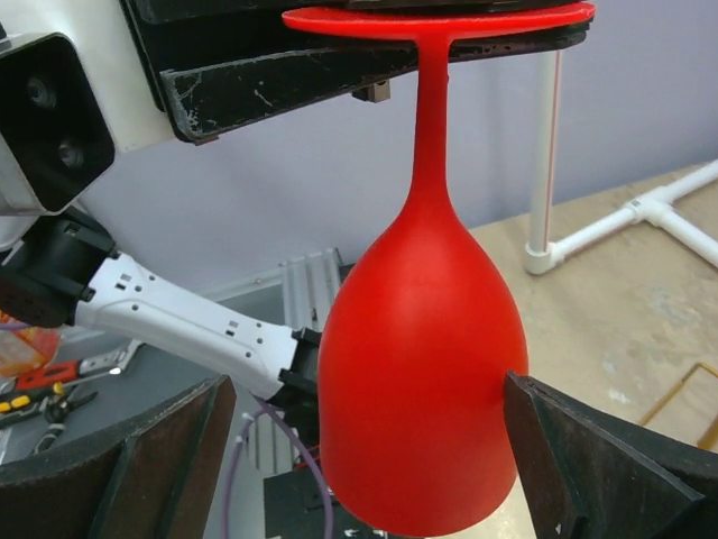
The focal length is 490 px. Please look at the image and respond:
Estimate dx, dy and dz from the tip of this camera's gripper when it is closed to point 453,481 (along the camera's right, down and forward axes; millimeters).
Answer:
(27, 38, 3)

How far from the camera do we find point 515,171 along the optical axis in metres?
0.74

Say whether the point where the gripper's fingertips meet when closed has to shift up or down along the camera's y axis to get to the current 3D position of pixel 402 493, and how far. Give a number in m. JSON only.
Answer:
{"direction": "down", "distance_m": 0.044}

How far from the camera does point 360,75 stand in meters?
0.15

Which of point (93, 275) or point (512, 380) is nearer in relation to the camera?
point (512, 380)

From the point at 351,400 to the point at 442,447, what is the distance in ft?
0.10

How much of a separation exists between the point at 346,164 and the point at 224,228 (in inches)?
8.02

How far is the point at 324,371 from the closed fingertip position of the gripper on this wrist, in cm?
2.4

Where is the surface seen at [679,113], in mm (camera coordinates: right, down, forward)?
(474, -230, 702)

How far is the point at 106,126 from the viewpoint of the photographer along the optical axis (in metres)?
0.16

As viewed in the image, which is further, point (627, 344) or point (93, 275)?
point (627, 344)

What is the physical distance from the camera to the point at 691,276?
61.1 centimetres

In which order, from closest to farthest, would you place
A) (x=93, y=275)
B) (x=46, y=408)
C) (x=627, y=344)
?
(x=93, y=275) < (x=627, y=344) < (x=46, y=408)

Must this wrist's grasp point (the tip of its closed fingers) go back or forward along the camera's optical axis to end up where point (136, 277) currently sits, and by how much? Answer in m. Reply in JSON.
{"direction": "forward", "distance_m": 0.300}

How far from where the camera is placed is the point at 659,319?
22.99 inches

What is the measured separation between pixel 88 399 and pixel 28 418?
0.09m

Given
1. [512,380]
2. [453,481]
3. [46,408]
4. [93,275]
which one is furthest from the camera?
[46,408]

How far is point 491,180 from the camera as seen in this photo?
2.442ft

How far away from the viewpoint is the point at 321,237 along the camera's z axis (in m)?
0.77

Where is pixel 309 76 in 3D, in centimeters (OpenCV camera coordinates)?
(-1.5, -5.9, 15.0)

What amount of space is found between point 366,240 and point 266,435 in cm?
33.5

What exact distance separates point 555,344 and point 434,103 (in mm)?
539

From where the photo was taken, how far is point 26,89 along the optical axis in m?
0.13

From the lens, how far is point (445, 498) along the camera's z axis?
0.506 feet

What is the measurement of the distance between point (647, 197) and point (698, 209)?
0.08 meters

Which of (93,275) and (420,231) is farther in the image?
(93,275)

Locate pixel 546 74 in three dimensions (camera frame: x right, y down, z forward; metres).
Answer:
(0.178, -0.184, 0.455)
